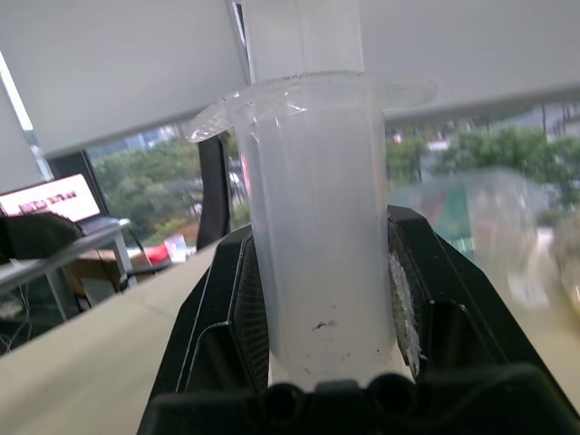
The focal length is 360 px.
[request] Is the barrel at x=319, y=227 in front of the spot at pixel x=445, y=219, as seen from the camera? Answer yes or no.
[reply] yes
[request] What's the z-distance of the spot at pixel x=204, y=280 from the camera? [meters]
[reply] 0.072 m
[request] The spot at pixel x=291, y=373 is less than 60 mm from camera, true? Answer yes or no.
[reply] no
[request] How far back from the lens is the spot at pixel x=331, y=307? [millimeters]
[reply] 80 mm
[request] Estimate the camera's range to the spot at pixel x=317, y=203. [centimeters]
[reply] 7.5 cm
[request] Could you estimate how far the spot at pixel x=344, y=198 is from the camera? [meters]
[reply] 0.075 m
